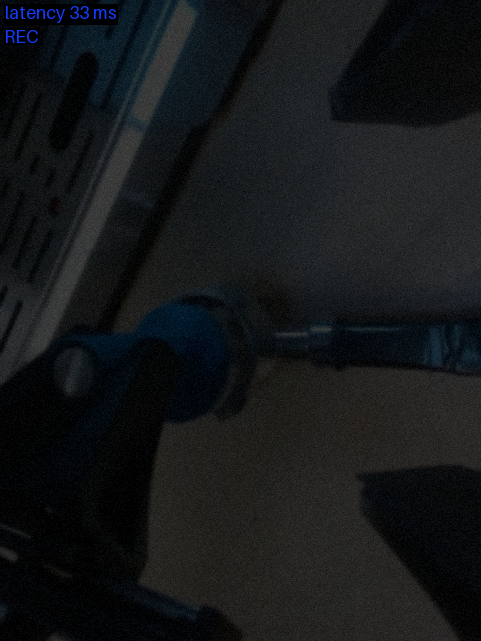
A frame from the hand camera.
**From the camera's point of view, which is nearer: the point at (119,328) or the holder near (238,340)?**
the holder near (238,340)

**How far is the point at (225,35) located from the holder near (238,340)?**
6.2 in

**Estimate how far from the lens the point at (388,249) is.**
12.1 in

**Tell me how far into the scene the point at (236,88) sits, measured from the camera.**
13.6 in

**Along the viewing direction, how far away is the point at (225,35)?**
12.3 in

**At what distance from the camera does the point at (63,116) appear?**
13.6 in

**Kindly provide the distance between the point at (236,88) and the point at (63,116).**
3.9 in

